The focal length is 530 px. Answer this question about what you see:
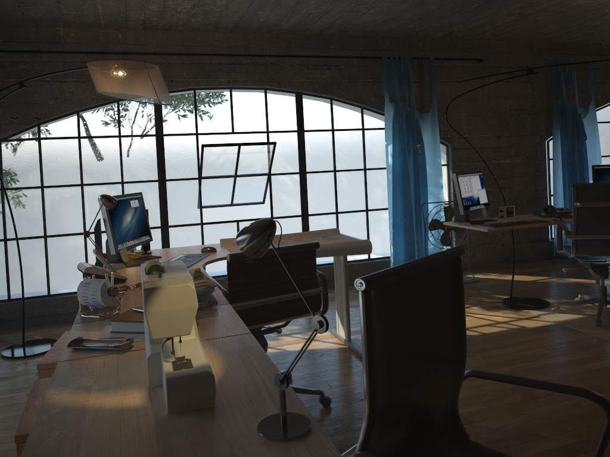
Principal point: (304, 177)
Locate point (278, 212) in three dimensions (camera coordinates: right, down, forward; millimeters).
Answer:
(-849, 1111, 16833)

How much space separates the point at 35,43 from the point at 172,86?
116cm

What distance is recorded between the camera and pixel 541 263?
592 cm

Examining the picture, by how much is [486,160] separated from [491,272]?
4.01 ft

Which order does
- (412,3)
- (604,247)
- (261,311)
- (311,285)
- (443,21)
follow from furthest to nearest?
(443,21) → (412,3) → (604,247) → (311,285) → (261,311)

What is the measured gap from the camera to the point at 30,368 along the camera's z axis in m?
3.44

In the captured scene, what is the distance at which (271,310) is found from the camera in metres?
2.50

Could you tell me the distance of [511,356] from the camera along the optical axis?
10.6 feet

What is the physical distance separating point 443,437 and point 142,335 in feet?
3.03

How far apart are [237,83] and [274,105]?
548 inches

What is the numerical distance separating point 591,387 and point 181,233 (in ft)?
51.6

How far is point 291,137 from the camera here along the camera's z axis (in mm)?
18068

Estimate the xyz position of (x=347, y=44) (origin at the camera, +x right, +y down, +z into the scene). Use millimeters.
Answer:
(429, -1338, 5301)

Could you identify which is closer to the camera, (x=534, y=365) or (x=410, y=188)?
(x=534, y=365)

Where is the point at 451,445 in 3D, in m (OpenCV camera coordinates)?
(0.38, 0.69, 1.35)

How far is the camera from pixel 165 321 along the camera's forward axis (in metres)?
1.15

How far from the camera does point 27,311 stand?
4.42 metres

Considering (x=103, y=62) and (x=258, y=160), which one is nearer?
(x=103, y=62)

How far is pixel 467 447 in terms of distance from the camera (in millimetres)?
1369

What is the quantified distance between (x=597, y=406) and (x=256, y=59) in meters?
3.82

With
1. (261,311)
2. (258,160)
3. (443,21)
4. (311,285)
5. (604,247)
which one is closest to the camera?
(261,311)

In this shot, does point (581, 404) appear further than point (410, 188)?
No

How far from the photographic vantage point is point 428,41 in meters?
5.59
